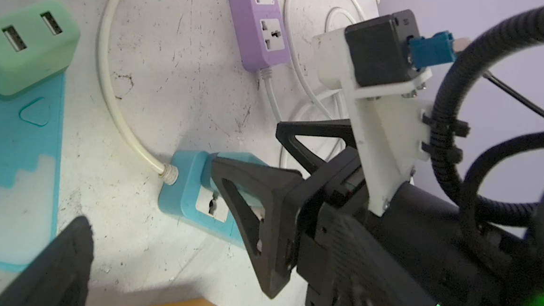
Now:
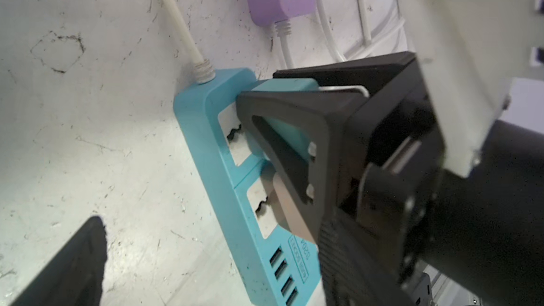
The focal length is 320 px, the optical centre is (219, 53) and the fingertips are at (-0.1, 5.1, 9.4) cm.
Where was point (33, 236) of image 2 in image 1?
[101, 203]
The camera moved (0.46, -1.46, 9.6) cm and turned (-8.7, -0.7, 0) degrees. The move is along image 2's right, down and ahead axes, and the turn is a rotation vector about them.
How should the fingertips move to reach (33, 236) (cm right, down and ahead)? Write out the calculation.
Match in image 1: (101, 203)
Lens distortion: small
Without the rotation = (101, 203) rotated by (8.7, 0.7, 0) degrees = (112, 147)
Parallax in y = 147 - 236 = -89 px
Pixels from centre = 147 - 53 = 94 px
Depth = (focal length × move down - pixels from centre × move ahead) / parallax = (320 × (-1.46) - 94 × 9.6) / (-89) = (-467.2 - 902.4) / (-89) = -1369.6 / (-89) = 15.4 cm
Right of the camera ≈ -9.0 cm
Down from the camera ≈ 8.2 cm
Offset = (right, down, depth) - fingertips = (-9.0, 8.2, 15.4) - (-0.1, 5.1, 9.4) = (-8.9, 3.1, 6.0) cm
Between the fingers? no
